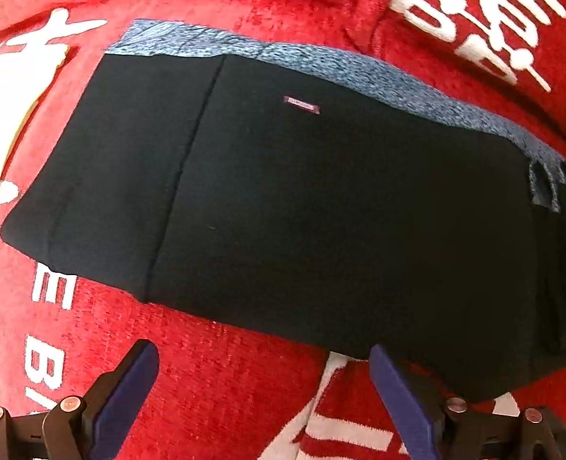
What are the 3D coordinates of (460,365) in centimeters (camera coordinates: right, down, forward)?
(11.1, 7.9, 14.6)

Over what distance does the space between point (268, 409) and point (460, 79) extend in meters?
0.323

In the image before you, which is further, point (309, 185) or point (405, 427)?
point (309, 185)

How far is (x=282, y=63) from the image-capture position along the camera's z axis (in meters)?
0.162

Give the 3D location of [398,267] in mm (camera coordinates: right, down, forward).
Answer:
(65, 20, 158)

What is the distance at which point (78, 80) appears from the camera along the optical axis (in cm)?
17.8

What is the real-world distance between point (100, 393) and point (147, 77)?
0.168 m

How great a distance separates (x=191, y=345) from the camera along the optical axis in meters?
0.150

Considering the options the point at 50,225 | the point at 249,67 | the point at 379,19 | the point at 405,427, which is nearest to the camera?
the point at 405,427

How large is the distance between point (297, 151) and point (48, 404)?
0.734 ft

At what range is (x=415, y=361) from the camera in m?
0.146

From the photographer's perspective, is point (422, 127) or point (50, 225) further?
point (422, 127)

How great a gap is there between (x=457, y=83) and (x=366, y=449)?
1.028 ft

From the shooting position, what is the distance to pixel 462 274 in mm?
161

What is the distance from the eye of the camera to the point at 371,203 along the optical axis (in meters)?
0.167

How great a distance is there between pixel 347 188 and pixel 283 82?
74 millimetres

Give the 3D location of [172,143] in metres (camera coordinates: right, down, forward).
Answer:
(-0.056, -0.046, 0.144)

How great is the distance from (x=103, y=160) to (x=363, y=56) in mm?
173

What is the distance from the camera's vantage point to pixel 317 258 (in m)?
0.152

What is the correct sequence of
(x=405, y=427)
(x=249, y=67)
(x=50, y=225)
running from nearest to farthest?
(x=405, y=427) → (x=50, y=225) → (x=249, y=67)

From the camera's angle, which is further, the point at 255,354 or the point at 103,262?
the point at 255,354

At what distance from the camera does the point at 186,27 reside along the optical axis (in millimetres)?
166

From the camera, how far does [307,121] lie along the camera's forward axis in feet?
0.549
